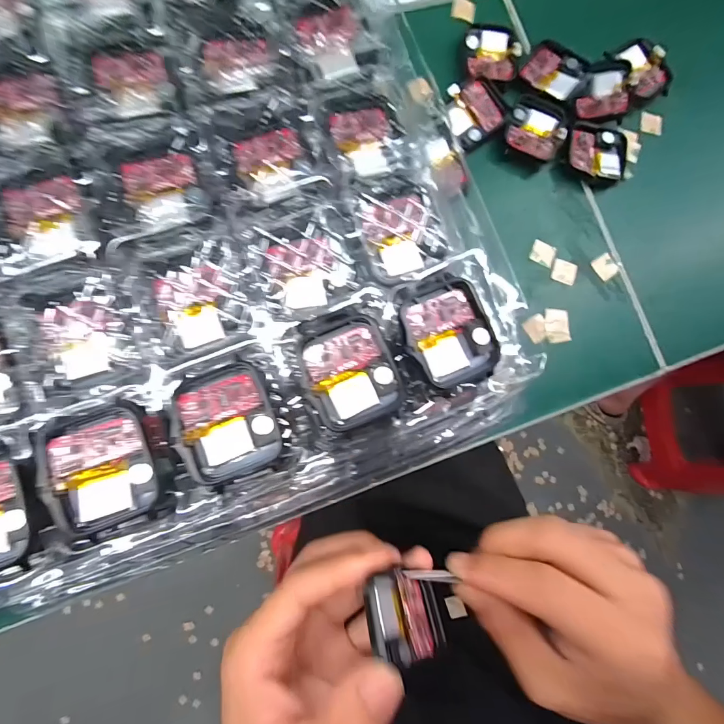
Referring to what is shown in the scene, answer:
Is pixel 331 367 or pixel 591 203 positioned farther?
pixel 591 203

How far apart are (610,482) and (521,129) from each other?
1107mm

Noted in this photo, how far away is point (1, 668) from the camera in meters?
0.77

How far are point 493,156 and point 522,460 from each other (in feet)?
3.01

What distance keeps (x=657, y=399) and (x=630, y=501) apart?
30.4 centimetres

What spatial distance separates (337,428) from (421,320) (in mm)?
58

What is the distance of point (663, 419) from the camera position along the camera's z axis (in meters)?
0.96

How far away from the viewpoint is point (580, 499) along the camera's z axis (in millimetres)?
1016

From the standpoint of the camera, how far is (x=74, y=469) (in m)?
0.14

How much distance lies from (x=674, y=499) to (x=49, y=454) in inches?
54.75

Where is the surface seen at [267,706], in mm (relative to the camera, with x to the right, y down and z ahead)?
(-41, 148, 162)

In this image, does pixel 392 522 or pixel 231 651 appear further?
pixel 392 522

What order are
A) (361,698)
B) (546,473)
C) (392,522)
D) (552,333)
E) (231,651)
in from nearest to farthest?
(361,698)
(231,651)
(552,333)
(392,522)
(546,473)

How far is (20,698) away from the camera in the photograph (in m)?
0.77

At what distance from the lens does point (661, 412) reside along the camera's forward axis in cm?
96.3

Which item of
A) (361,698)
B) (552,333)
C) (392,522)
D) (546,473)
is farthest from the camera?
(546,473)

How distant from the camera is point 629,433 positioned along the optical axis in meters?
1.06

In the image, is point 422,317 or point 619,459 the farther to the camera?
point 619,459

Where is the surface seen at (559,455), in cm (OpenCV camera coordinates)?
(53.8, 25.4, 102.3)

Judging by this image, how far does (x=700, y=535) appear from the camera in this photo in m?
1.32

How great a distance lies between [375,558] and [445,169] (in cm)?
23.4

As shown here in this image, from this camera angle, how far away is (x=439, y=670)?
0.31 metres

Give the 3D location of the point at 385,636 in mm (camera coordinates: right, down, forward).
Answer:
(10, 113, 155)
